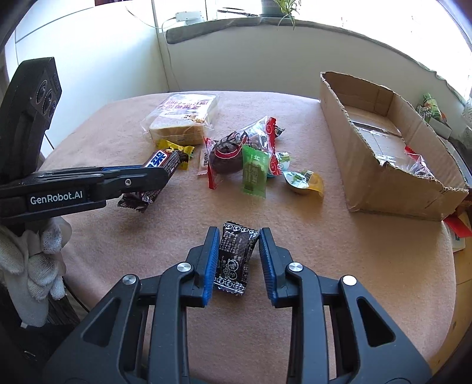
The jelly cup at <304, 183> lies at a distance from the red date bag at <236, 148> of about 6.4 cm.
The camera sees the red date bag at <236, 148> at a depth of 14.7 cm.
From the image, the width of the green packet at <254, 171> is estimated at 2.1 cm.
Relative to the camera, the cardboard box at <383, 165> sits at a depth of 9.2 cm.
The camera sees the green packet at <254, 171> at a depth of 14.6 cm.
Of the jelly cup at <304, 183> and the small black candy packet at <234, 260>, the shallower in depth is the small black candy packet.
